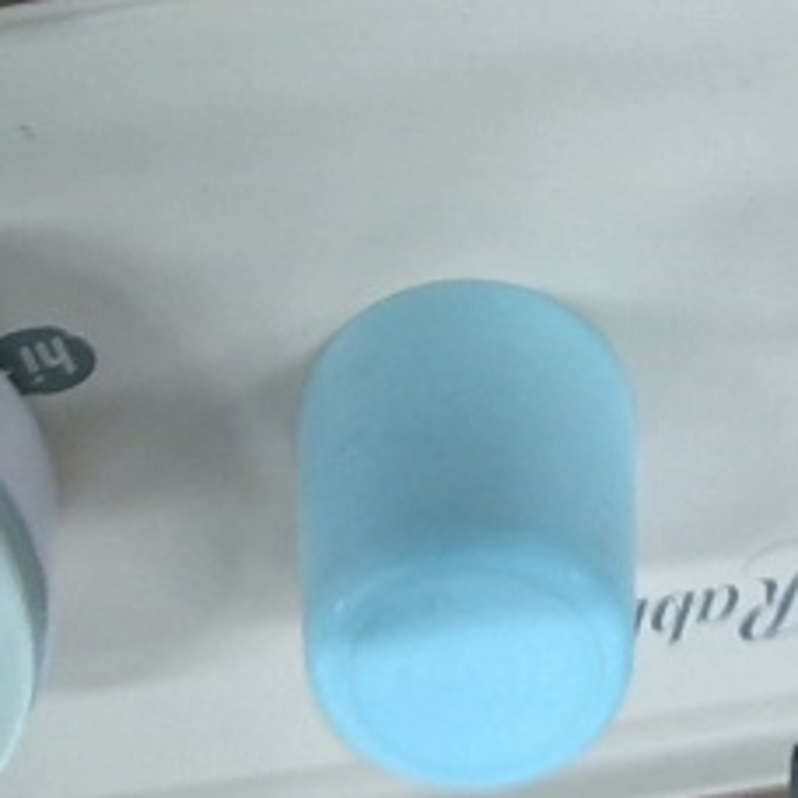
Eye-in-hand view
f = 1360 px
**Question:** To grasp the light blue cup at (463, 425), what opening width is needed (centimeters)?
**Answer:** 6.0 cm, roughly.

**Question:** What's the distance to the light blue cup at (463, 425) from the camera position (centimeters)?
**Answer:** The depth is 24.6 cm.

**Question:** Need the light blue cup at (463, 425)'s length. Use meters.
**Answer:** About 0.102 m, I think.

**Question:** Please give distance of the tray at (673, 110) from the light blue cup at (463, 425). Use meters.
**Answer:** About 0.081 m.

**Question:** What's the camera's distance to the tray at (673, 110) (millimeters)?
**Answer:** 278 mm.

